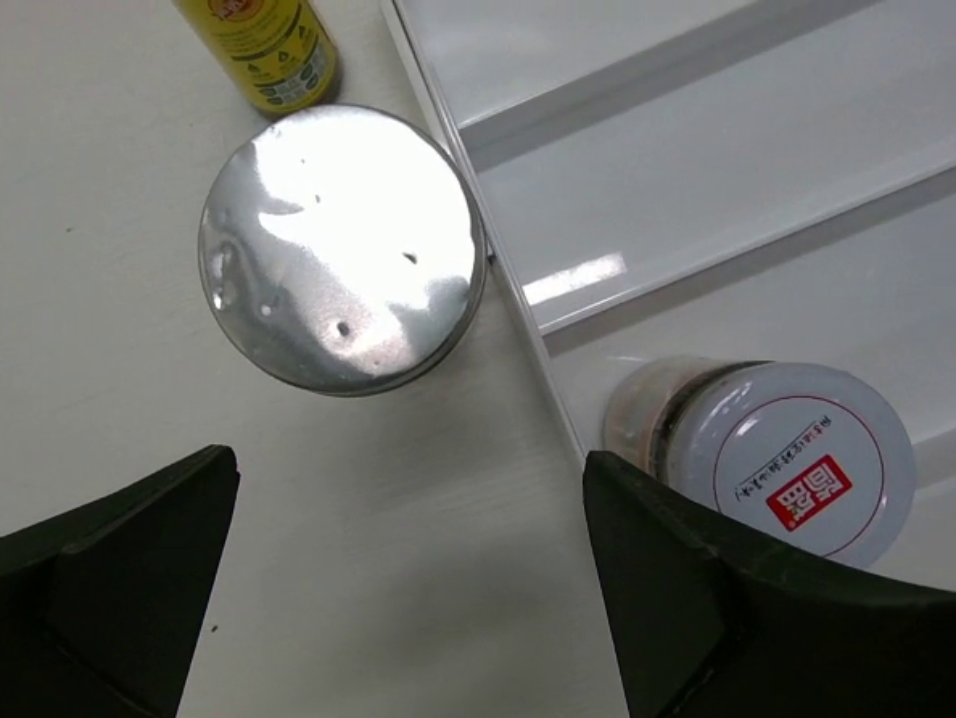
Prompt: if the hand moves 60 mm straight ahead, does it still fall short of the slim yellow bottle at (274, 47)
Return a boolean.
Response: True

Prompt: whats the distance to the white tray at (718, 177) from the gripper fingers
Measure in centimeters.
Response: 19.0 cm

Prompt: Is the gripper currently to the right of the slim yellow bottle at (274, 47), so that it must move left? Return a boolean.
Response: True

